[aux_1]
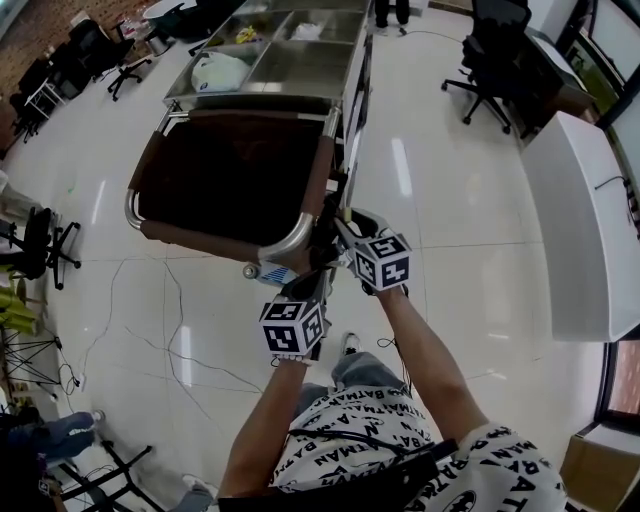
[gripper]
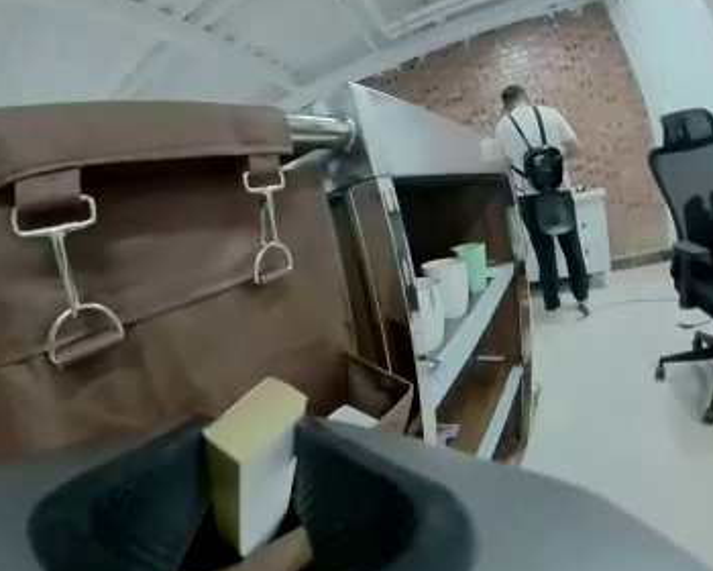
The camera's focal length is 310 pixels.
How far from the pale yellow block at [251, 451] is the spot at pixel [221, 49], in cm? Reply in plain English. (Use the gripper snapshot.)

Close to 311.6 cm.

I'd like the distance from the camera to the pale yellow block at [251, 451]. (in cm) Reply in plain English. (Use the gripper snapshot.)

It's roughly 9.4 cm from the lens.

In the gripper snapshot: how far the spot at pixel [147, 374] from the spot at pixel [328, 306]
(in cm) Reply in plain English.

About 13.2 cm apart.

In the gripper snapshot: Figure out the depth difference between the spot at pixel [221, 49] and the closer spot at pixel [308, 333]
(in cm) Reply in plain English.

The spot at pixel [221, 49] is 189.0 cm farther back.

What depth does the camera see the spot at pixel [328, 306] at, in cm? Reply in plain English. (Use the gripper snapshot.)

About 22.0 cm.

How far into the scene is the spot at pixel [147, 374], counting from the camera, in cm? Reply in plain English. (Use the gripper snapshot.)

Around 11.0 cm.

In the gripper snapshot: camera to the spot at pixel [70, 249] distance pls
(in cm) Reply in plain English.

I'd say 8.1 cm.

